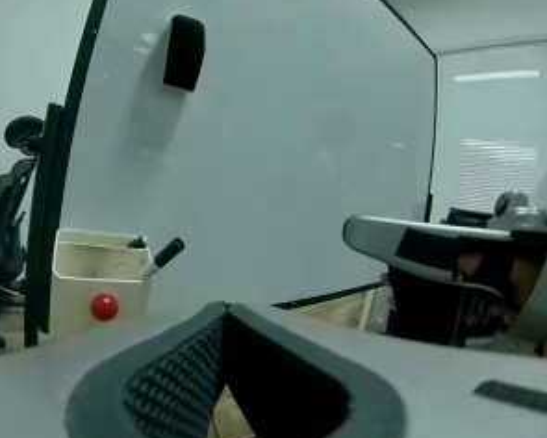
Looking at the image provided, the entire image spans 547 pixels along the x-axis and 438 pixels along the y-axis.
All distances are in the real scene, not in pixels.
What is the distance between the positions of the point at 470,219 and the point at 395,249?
1.495 m

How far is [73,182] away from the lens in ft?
1.026

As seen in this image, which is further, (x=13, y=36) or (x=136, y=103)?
(x=13, y=36)

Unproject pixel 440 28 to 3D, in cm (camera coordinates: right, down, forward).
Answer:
(162.8, -165.9, 210.1)

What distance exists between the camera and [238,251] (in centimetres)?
51.4

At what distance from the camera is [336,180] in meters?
0.664

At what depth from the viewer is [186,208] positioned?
0.430 metres

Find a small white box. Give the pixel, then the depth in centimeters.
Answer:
(93, 270), 31.1 centimeters

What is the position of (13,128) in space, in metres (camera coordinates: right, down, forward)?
(-0.806, -0.255, 0.614)

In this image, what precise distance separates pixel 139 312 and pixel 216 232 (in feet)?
0.648

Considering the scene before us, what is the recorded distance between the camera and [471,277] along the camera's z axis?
0.160m

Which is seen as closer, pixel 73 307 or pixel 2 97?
pixel 73 307

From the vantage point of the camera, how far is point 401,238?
17.4cm

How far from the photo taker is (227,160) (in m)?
0.459

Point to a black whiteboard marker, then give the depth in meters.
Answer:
(167, 249), 0.308 meters

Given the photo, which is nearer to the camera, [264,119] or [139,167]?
[139,167]

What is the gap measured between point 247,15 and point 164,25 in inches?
6.63

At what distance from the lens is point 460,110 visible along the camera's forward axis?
2.151 meters

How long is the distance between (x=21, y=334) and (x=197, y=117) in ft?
5.812
